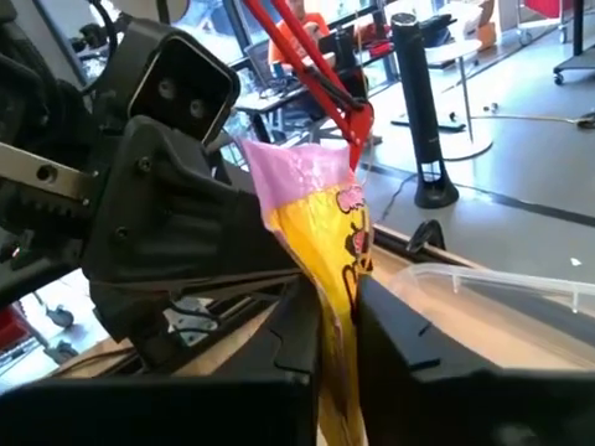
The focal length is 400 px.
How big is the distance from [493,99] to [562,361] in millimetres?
3457

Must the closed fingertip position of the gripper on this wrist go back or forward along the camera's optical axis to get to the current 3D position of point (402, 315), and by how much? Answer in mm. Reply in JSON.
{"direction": "back", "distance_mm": 29}

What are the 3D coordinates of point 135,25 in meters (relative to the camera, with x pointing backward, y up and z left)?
(-0.180, 0.089, 0.073)

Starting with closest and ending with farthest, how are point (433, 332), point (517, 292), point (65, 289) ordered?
point (433, 332)
point (517, 292)
point (65, 289)

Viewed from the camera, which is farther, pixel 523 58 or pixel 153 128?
pixel 523 58

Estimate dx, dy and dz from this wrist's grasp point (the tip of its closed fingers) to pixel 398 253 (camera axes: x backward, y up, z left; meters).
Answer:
(-0.517, -0.028, -0.146)

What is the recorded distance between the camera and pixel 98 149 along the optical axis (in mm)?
146

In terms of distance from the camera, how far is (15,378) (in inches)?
70.47

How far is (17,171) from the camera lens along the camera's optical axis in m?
0.123

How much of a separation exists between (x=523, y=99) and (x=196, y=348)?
340.8 cm

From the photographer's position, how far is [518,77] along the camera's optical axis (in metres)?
3.580

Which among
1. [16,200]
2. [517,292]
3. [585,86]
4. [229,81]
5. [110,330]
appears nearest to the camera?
[16,200]

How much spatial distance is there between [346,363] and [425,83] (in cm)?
223.2

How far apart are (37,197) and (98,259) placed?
0.029 meters

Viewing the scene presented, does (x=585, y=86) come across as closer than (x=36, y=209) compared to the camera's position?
No

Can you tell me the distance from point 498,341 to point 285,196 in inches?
17.20

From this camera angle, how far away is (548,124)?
270.1 cm

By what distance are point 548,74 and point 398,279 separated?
387.5 cm

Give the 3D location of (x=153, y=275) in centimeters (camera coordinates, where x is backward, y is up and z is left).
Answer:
(-13.5, -1.8, 4.9)

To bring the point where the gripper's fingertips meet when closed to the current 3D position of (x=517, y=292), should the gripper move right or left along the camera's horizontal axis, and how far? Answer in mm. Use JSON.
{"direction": "right", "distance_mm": 166}

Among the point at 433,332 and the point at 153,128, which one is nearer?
the point at 433,332

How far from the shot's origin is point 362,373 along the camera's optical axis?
0.082 metres

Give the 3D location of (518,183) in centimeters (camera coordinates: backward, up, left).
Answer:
(-223.6, 21.8, -123.2)

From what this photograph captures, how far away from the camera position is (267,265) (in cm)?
12.8

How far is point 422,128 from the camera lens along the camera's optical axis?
219.7 centimetres

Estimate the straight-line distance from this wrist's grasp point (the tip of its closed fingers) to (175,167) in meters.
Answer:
0.070

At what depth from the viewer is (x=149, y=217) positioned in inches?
5.52
